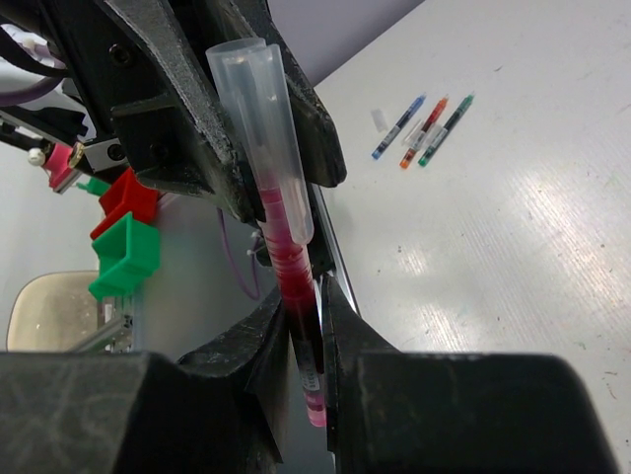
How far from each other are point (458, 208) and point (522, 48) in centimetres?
23.8

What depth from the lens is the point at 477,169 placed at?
0.49 metres

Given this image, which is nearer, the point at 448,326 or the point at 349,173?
the point at 448,326

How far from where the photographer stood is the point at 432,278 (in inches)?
18.87

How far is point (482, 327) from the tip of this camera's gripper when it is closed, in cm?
34.4

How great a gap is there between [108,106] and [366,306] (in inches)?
17.27

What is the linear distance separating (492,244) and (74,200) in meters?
2.27

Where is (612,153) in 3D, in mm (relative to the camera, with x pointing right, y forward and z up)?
(312, 412, 87)

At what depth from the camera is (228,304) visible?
67.4 centimetres

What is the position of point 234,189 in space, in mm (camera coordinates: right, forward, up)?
(-15, 68, 8)

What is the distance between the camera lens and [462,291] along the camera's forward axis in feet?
1.49

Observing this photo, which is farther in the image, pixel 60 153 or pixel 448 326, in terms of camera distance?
pixel 60 153

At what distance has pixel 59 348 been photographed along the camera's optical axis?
1.25 meters

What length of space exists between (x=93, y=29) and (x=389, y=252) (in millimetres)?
450

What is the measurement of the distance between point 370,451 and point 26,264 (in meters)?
2.69

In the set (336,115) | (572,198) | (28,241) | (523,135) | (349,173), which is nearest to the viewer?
(572,198)

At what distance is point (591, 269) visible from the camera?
1.273 feet

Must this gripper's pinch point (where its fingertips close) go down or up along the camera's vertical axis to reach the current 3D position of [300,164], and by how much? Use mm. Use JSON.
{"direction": "up", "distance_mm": 32}

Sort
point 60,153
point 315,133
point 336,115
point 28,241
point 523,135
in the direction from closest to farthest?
point 315,133, point 523,135, point 336,115, point 60,153, point 28,241

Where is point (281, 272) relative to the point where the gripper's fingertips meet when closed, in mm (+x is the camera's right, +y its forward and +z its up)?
(-6, -44, 8)

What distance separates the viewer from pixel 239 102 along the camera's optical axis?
71 mm

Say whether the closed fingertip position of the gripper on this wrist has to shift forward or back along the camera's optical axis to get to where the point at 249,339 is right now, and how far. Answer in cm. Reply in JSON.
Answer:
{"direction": "back", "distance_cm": 6.3}

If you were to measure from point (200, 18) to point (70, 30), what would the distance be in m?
0.04

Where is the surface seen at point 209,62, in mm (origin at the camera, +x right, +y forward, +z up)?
(-21, 73, 32)

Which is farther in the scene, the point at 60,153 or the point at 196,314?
the point at 60,153

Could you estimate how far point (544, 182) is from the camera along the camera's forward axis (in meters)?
0.44

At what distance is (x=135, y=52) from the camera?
0.390 feet
